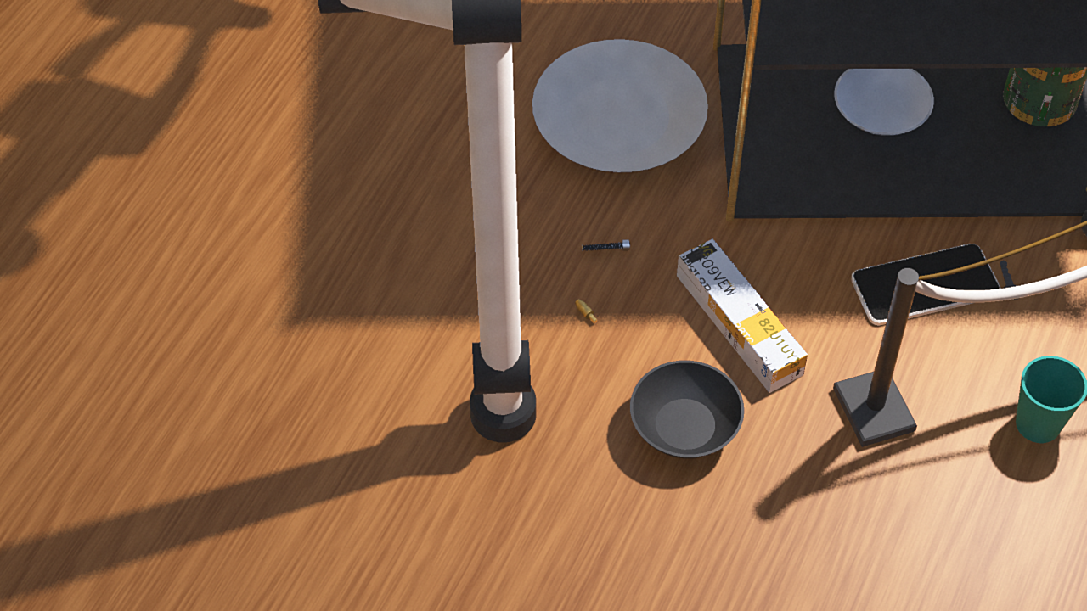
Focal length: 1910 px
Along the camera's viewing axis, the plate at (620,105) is 7 feet out.
